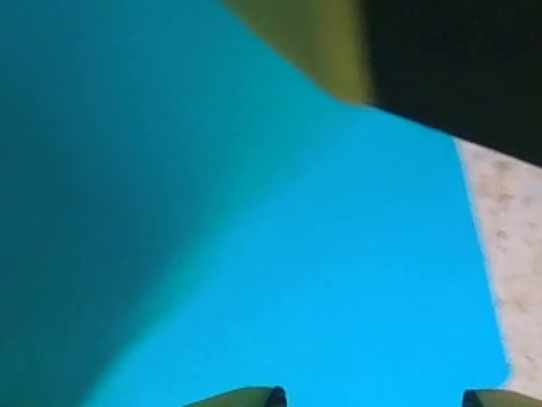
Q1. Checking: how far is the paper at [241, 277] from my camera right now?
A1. 11.6 cm

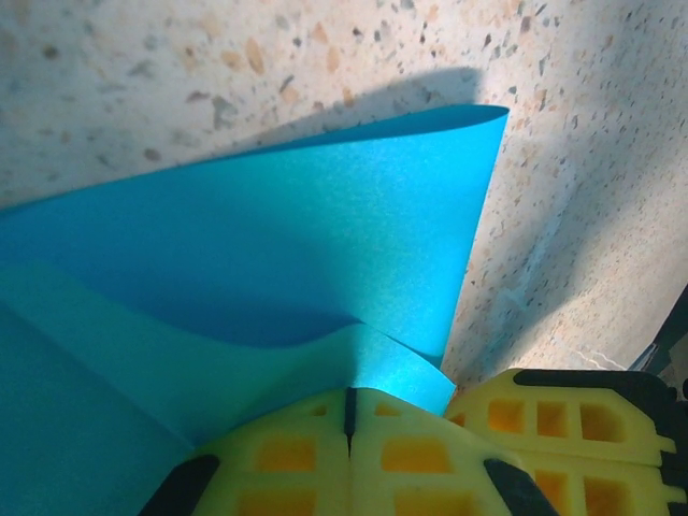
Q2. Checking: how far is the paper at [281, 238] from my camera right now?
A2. 6.0 cm

